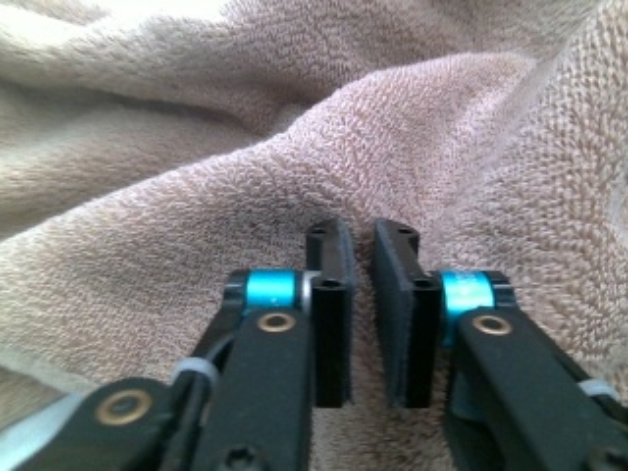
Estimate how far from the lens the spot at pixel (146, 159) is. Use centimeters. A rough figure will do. Around 18 centimeters.
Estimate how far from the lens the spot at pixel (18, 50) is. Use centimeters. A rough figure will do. Around 18 centimeters.
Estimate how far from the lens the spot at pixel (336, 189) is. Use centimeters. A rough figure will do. Around 11 centimeters.
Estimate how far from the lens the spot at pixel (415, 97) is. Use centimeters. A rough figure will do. Around 14 centimeters.
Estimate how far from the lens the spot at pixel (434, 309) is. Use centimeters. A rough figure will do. Around 8 centimeters.
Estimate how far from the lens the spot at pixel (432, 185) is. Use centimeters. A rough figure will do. Around 13 centimeters.
